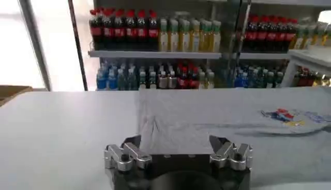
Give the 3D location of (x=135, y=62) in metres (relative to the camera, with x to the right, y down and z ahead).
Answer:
(-0.243, -0.280, 1.369)

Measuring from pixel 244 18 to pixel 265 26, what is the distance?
0.307 meters

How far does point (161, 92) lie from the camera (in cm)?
43.7

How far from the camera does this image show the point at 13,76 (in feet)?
5.751

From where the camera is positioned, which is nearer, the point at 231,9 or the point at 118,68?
the point at 231,9

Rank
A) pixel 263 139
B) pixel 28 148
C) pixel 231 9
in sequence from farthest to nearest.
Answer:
pixel 231 9 → pixel 263 139 → pixel 28 148

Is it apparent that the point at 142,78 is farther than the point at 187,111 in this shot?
Yes

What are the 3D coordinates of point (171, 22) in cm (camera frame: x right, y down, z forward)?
(3.5, -48.9, 111.4)

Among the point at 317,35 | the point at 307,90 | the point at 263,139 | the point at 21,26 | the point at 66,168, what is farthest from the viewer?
the point at 21,26

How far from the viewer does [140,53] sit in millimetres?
1102

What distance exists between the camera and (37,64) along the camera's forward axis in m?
1.675

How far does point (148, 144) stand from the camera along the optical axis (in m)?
0.268

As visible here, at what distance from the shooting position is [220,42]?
1190 mm

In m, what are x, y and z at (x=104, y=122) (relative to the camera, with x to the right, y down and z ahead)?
(-0.114, 0.046, 0.316)

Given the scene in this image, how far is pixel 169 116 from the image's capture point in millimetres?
343

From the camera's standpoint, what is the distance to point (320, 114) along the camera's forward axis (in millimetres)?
370

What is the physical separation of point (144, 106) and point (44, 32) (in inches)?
68.62

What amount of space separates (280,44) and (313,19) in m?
0.637

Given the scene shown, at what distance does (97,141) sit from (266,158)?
0.262 meters

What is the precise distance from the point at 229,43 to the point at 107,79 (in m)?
0.858

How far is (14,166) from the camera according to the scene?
222 millimetres

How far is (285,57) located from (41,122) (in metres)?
1.446

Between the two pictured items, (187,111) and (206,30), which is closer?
(187,111)
